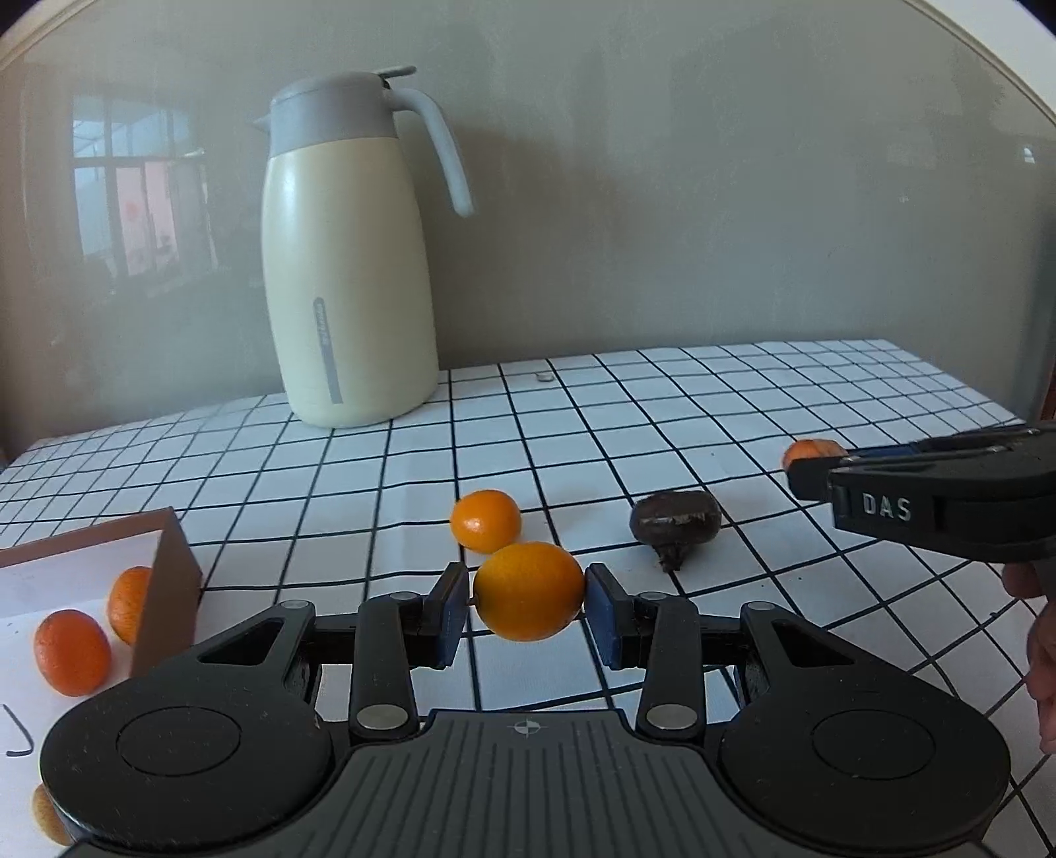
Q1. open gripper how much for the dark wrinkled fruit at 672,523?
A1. 37mm.

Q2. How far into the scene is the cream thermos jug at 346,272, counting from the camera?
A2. 308mm.

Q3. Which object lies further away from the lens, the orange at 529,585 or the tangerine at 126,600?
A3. The tangerine.

